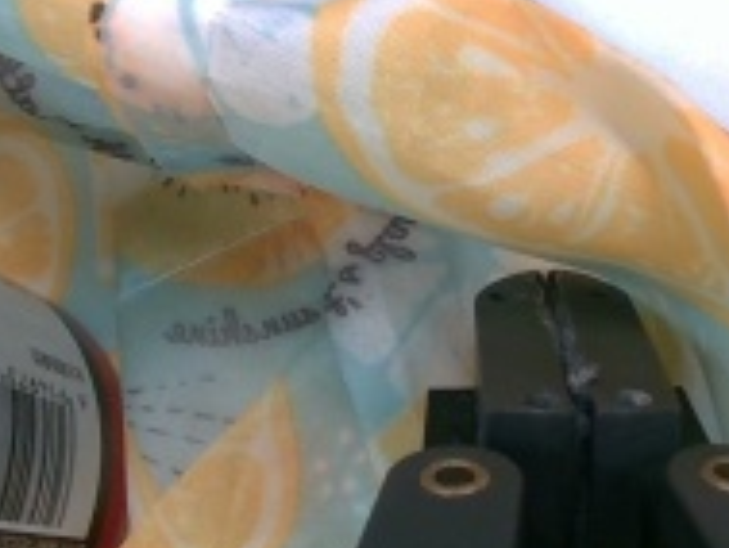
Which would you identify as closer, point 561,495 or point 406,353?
point 561,495

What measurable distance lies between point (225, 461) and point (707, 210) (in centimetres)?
6.2

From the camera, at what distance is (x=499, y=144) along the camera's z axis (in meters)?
0.078

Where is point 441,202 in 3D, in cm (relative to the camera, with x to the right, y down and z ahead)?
(0.8, -0.8, 9.0)

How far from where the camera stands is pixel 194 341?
11.1 cm

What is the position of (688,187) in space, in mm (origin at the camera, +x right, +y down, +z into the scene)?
(31, -8, 76)

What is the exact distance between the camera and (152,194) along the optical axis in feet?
0.406

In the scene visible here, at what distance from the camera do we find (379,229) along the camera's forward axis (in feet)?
0.351

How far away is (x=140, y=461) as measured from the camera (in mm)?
105

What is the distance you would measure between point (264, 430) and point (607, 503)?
0.045m

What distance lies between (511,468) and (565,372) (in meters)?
0.014

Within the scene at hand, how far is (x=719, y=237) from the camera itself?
7.6cm

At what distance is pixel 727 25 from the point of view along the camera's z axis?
120 mm

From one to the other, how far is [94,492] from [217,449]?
0.053ft

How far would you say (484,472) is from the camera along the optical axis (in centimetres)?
6.9

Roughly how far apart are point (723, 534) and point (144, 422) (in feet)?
0.234

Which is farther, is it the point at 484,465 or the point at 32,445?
the point at 32,445

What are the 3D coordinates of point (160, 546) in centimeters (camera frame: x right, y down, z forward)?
(-2.3, 3.2, 10.0)

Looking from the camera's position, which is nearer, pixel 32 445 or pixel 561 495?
pixel 561 495

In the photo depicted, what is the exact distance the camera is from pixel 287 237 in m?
0.113
